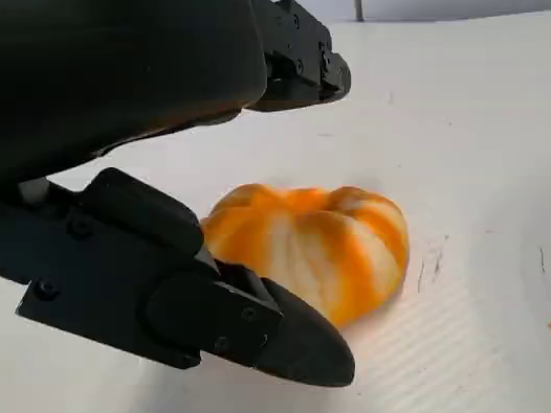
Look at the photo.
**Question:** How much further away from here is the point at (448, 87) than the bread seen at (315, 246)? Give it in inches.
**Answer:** About 6 inches further away.

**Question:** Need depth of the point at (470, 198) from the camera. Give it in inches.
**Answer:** I'd say 9 inches.

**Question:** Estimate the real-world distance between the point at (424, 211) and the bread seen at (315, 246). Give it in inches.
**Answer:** Around 4 inches, point to point.

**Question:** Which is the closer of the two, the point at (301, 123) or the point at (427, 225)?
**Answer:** That's the point at (427, 225).

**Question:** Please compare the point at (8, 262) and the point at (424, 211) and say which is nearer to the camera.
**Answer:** Going with the point at (8, 262).

